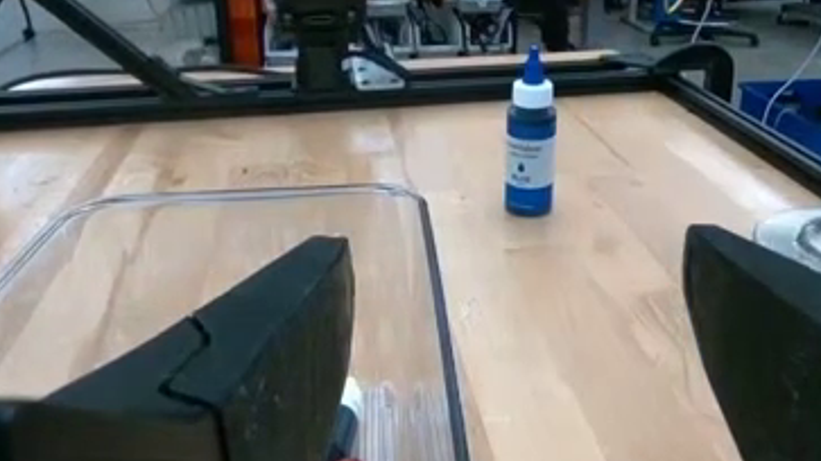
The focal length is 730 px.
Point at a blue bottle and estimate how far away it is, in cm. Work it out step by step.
Location: (528, 154)
Edges: (530, 48), (530, 215)
Apparent size = 215 - 48 = 167 px
Physical size ≈ 11.2 cm
Depth = focal length * physical size / apparent size = 730 * 11.2 / 167 = 49.0 cm
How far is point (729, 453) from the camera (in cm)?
29.9
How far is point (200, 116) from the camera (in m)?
0.693
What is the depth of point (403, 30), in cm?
227.8
